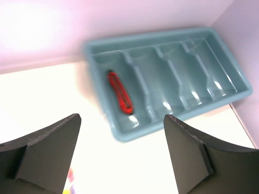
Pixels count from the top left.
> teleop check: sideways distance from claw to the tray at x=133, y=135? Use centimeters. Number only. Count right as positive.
+1.9
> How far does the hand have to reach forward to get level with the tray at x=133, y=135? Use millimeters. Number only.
91
